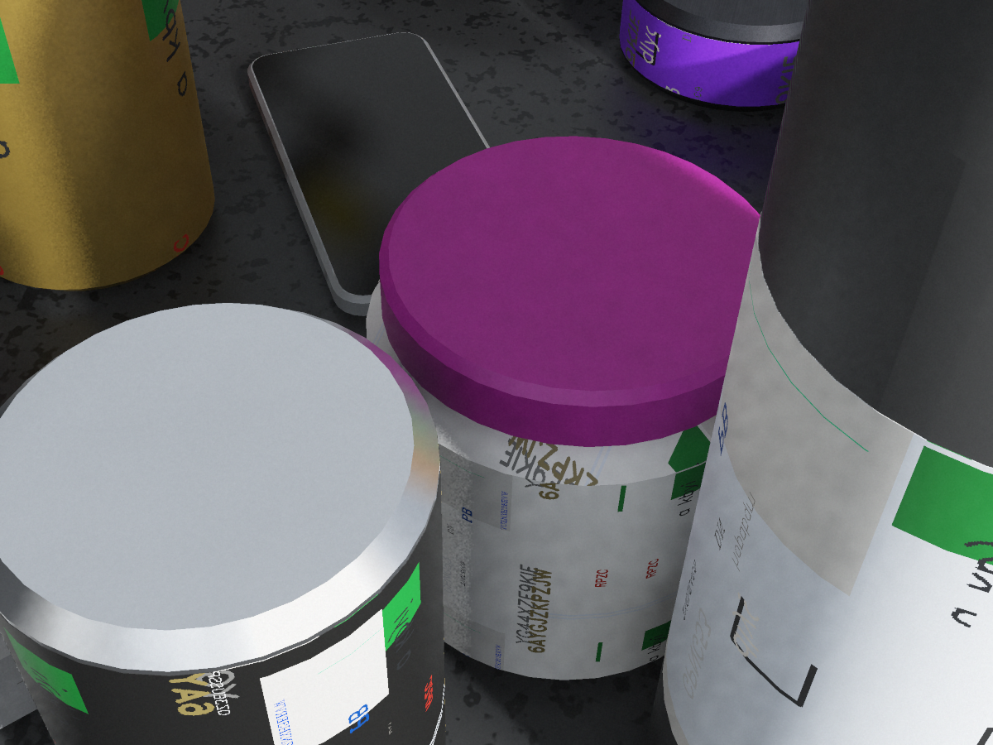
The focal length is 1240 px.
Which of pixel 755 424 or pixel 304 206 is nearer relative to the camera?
pixel 755 424

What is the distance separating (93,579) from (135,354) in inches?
1.76

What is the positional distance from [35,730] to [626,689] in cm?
13.4

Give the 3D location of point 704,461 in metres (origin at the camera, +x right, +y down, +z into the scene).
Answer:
(0.040, 0.017, 0.238)

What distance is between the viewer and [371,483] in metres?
0.19

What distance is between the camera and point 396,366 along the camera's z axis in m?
0.21

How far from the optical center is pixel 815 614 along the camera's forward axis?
176 mm

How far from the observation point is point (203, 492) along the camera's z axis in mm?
187

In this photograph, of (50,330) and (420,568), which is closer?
(420,568)

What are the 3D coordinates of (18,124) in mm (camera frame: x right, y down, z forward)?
(-126, -66, 329)

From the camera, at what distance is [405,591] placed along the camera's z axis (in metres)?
0.19

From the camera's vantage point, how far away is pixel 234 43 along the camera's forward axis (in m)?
0.48

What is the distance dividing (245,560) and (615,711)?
5.26 inches

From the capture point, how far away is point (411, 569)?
0.19m

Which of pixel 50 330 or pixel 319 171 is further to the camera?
pixel 319 171

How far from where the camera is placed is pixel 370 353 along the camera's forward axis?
20.8 cm

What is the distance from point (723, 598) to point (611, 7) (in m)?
0.36
